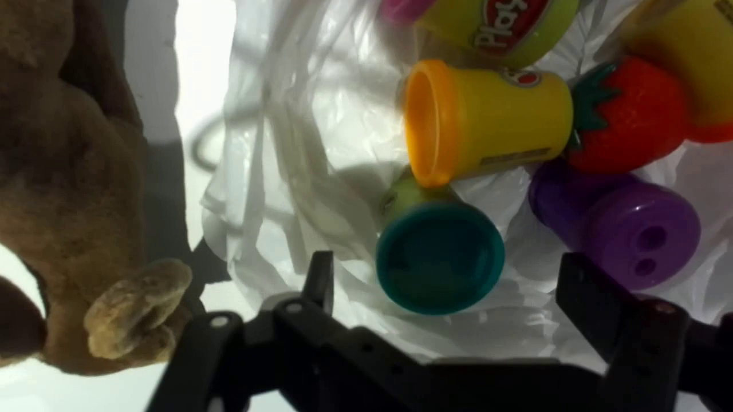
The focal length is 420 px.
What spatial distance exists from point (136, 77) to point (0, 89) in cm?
7.6

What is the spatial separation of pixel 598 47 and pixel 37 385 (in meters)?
0.367

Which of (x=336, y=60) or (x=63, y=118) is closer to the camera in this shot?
(x=63, y=118)

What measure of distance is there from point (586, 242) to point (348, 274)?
0.104 m

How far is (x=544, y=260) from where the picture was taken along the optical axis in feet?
0.747

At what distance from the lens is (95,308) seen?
0.432ft

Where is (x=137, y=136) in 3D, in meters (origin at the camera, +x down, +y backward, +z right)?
(-0.031, -0.181, -0.100)

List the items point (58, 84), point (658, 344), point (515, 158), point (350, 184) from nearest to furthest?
1. point (658, 344)
2. point (58, 84)
3. point (515, 158)
4. point (350, 184)

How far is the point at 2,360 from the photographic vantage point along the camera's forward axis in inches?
6.13

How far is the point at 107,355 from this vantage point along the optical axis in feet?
0.486

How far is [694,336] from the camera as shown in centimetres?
11.1

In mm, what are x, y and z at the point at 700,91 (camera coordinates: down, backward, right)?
(-43, -155, 122)

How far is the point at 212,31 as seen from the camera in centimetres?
17.7

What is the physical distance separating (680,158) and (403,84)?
0.140 m

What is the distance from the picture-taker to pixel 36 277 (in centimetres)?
16.6

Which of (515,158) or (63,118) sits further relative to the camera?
(515,158)

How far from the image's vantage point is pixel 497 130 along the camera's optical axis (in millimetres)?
154
